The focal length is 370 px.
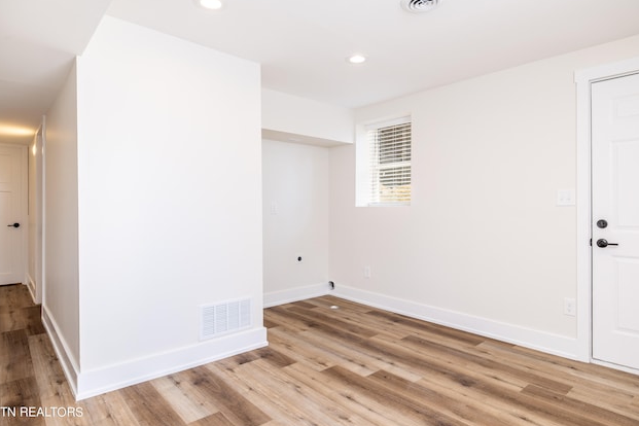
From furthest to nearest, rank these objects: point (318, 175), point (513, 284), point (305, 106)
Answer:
point (318, 175)
point (305, 106)
point (513, 284)

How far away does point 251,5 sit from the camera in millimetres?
2159

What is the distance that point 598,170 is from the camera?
272cm

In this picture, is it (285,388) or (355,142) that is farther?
(355,142)

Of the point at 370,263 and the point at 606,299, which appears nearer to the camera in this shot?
the point at 606,299

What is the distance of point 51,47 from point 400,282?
3.57m

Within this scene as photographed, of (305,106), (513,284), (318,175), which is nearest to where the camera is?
(513,284)

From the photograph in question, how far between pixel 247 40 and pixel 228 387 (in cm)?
236

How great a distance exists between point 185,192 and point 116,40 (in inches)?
41.5

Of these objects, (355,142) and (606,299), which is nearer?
(606,299)

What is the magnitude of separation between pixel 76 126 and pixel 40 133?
257 centimetres

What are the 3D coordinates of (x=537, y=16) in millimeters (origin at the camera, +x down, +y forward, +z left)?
(-1220, 2293, -1358)

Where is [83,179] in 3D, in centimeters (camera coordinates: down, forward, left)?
(-21, 227, 145)

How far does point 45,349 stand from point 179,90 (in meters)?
2.37

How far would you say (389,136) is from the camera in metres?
4.42

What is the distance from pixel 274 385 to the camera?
2.40m

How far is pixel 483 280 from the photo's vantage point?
11.1 ft

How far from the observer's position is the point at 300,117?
4050 millimetres

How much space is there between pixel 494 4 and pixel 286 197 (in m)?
2.94

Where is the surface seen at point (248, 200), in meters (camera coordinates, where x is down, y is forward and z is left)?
(-0.10, 3.01, 0.58)

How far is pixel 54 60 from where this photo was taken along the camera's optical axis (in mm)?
2325

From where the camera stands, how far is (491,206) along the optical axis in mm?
3322

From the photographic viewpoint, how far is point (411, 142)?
4013 mm
